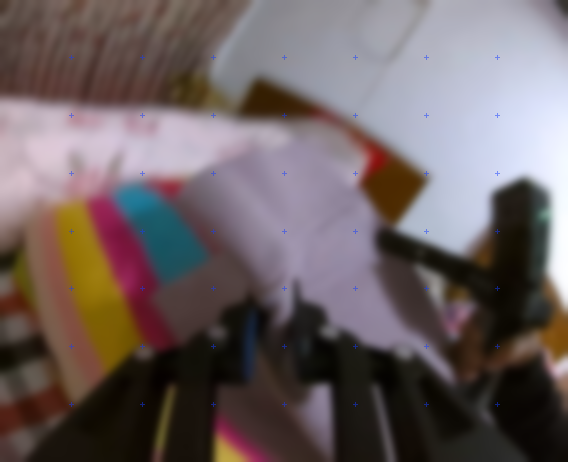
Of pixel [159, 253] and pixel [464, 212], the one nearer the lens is pixel [159, 253].
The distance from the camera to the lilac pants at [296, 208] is 0.5 ft.
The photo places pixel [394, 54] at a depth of 3.9 ft.
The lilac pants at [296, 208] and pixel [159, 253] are 0.5 ft apart.
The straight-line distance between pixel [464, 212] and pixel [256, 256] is 5.5 ft.
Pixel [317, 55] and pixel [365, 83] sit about 1.4 ft from each other.
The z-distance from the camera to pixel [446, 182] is 4.2 ft.
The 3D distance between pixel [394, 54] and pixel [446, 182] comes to 3.1 ft.
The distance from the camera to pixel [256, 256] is 0.4 ft.
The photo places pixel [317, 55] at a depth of 4.7 ft.
